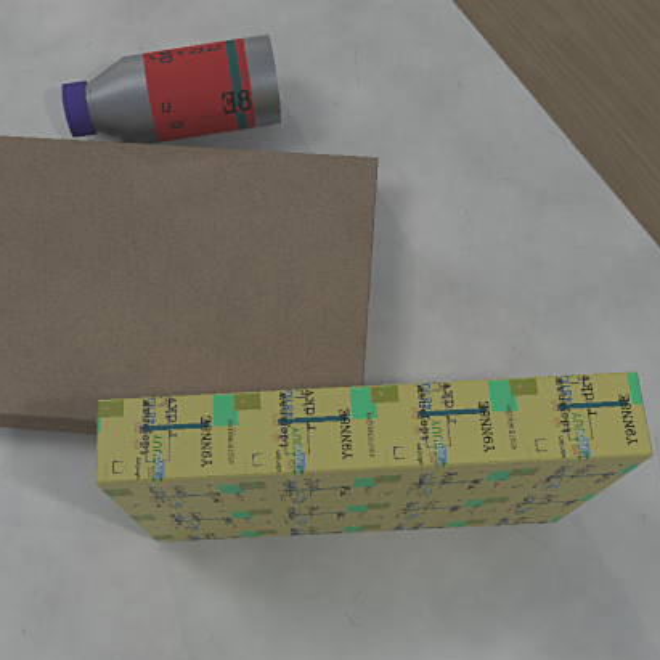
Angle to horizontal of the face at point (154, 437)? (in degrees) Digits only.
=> 0
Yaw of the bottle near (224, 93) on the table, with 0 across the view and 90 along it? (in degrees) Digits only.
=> 10
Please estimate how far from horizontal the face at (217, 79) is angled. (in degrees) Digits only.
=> 28
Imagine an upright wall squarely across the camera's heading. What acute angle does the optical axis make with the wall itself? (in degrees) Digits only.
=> 23
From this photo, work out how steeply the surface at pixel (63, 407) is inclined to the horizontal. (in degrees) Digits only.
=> 0
